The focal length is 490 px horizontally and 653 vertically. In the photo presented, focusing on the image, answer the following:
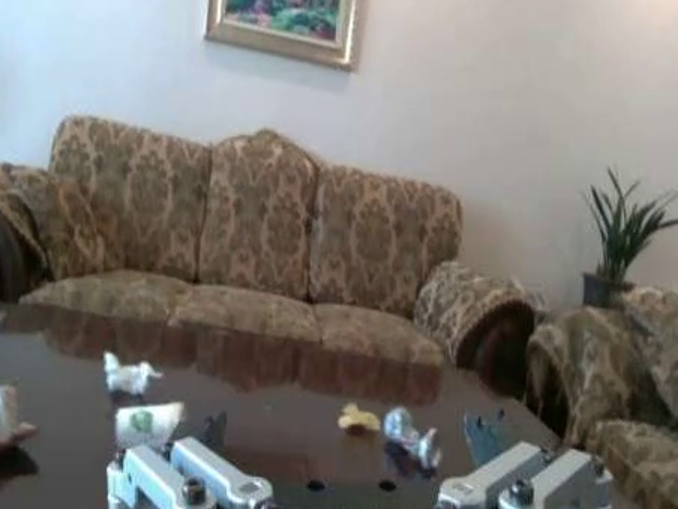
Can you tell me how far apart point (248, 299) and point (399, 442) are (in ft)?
4.094

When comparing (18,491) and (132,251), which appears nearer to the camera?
(18,491)

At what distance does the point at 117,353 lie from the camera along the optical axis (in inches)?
45.75

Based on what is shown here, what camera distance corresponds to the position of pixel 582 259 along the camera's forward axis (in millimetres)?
3095

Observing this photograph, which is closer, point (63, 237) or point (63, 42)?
point (63, 237)

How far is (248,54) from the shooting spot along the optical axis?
2749 mm

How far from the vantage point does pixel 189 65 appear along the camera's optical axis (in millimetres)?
2704

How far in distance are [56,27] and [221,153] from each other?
107.4cm

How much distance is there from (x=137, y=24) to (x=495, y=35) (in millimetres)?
2054

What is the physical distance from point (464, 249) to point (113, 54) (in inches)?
85.89

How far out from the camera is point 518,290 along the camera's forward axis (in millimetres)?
1999

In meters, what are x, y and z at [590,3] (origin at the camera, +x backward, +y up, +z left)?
(-2.988, 1.121, -1.495)

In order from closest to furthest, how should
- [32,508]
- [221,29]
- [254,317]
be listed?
[32,508]
[254,317]
[221,29]

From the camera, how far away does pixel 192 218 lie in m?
2.430

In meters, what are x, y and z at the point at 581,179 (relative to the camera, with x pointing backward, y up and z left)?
(-3.061, 0.344, -1.481)

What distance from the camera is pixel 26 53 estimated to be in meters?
2.570

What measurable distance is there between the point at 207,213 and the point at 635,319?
188.2 centimetres

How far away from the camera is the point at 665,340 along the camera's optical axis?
167.1 cm

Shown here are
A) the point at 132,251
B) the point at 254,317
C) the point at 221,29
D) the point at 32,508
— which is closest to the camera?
the point at 32,508

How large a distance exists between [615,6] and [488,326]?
1981 millimetres

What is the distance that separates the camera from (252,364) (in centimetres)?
127.7

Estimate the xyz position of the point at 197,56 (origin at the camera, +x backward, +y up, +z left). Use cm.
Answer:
(-270.6, 83.3, 79.8)
